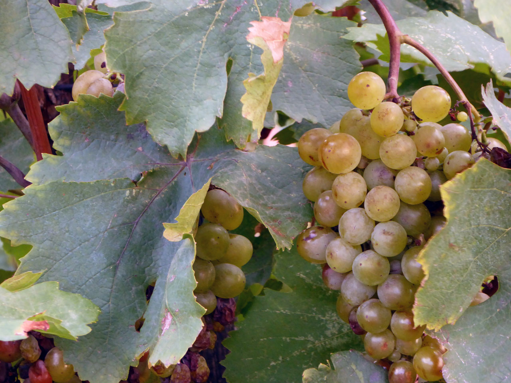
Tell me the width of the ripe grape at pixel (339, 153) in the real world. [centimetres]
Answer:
1.5 cm.
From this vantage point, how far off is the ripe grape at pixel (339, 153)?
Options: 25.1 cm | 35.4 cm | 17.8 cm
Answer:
25.1 cm
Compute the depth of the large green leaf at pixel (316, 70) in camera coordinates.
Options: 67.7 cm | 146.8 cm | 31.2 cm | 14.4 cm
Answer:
31.2 cm
